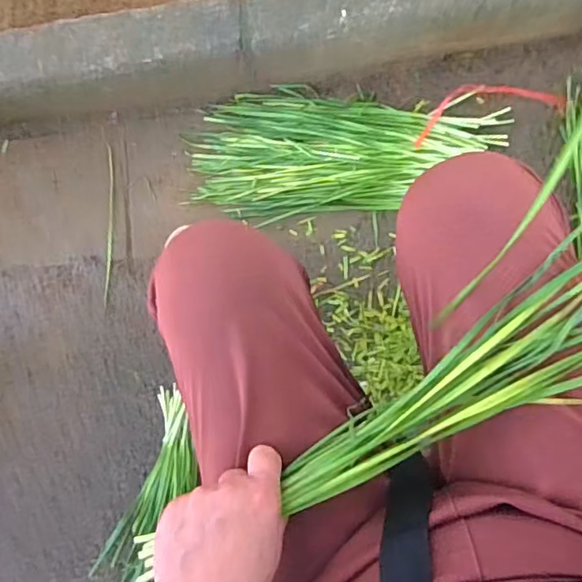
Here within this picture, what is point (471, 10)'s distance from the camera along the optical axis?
72.1 centimetres

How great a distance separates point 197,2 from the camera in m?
0.783

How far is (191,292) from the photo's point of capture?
15.29 inches

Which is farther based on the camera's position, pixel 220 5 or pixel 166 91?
pixel 166 91

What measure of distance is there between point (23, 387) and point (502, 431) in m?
0.815

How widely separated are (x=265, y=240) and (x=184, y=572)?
22.6 cm

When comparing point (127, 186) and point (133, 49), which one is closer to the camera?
point (133, 49)

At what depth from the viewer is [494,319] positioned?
0.378 meters

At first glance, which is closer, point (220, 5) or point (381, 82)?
point (220, 5)

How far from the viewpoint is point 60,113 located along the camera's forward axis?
895 millimetres

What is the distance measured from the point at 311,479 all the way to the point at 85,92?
0.722m

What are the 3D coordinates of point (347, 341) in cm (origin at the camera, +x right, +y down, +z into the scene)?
(8.7, 7.8, 83.4)

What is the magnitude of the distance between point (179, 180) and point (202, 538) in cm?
67.5

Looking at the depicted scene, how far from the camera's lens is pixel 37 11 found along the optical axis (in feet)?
3.163

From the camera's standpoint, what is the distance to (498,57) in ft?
2.810

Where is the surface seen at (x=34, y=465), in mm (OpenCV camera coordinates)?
(-435, 296, 916)

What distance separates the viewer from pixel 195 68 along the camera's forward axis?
31.93 inches

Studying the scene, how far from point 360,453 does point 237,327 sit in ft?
0.395

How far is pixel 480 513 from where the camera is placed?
35.6 cm

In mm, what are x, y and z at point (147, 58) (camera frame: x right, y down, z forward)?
(-211, -340, 792)

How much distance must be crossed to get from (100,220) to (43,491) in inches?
18.39
